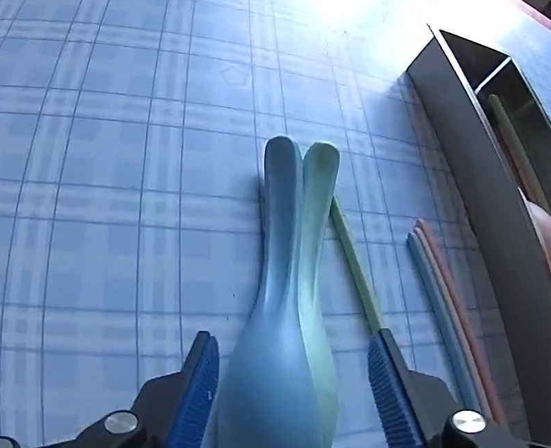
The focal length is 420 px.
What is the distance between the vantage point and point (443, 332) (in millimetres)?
189

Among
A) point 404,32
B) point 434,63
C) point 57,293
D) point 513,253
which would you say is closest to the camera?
point 57,293

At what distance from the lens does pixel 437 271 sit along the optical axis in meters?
0.200

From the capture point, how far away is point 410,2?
33.3 centimetres

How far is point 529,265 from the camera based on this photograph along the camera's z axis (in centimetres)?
18.9

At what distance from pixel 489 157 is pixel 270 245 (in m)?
0.135

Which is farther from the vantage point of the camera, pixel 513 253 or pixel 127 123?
pixel 513 253

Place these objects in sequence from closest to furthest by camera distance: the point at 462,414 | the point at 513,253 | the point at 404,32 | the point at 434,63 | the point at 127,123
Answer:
the point at 462,414
the point at 127,123
the point at 513,253
the point at 434,63
the point at 404,32

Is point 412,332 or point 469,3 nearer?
point 412,332

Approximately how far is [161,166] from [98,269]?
5.2 centimetres

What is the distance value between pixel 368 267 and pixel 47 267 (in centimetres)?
13.7

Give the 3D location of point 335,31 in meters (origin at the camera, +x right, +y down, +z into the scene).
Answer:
(0.039, -0.131, 0.265)

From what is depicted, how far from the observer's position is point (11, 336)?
4.91 inches

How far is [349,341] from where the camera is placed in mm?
171

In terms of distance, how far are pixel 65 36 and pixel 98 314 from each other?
0.145 metres

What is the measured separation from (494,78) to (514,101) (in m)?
0.028

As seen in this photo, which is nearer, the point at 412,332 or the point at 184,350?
the point at 184,350

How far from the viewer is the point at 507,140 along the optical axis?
0.280m

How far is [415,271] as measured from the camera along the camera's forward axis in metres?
0.200

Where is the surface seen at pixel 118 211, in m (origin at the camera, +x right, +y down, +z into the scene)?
(-0.062, -0.005, 0.160)

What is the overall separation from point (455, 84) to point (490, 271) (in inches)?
4.45

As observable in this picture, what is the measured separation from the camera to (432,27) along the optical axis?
0.788 feet

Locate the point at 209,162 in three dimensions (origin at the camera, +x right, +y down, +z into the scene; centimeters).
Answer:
(-2.9, -2.7, 18.5)
